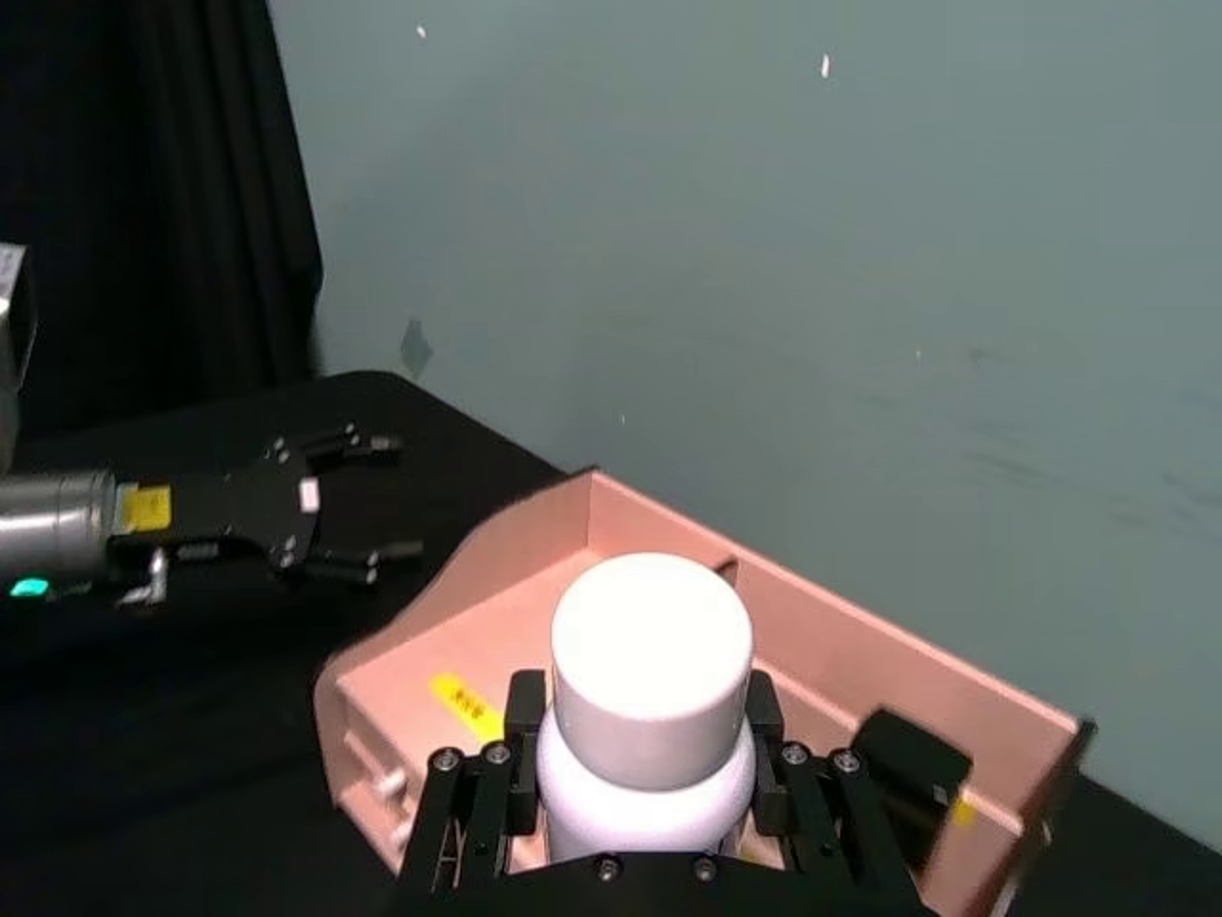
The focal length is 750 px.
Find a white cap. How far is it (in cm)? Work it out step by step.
Location: (652, 631)
Edges: (652, 554), (652, 789)
Apparent size = 789 - 554 = 235 px
Real size ≈ 4.0 cm
Distance = focal length · real size / apparent size = 750 · 4.0 / 235 = 12.8 cm
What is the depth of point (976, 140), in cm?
39.5
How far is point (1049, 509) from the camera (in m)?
0.426
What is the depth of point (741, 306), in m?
0.536
